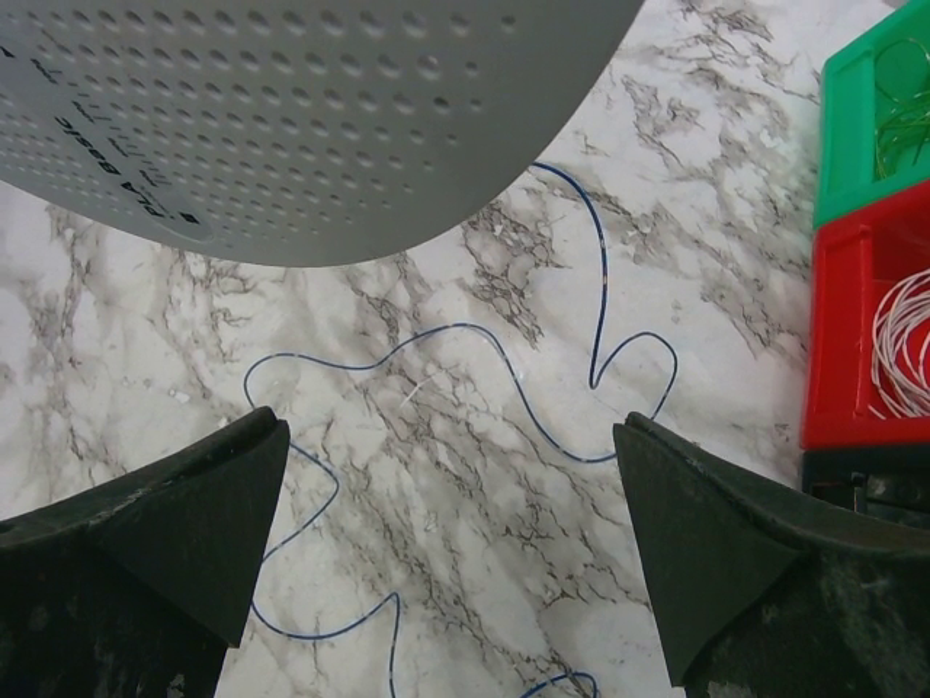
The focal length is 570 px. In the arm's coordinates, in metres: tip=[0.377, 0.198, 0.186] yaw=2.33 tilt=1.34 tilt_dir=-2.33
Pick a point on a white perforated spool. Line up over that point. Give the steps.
White perforated spool: at (272, 131)
Going straight down, the gripper lands at: (530, 532)
Offset right in the image ~ 0.002 m
Offset up in the image ~ 0.008 m
Image right, in the arm's axes = (cos(yaw), sin(yaw)) = (cos(2.33), sin(2.33)) = (-0.688, 0.725)
Image up, in the arm's axes = (-sin(yaw), cos(yaw)) = (-0.725, -0.688)
Move = offset right * image right + offset up * image up = 0.002 * (-0.688, 0.725) + 0.008 * (-0.725, -0.688) = (-0.007, -0.004) m
Goal = tip + move = (0.377, 0.198) + (-0.007, -0.004) = (0.370, 0.194) m
Length of the move = sqrt((-0.007)**2 + (-0.004)**2) = 0.008 m
Lined up before moving (within 0.02 m)? 0.008 < 0.02, so yes
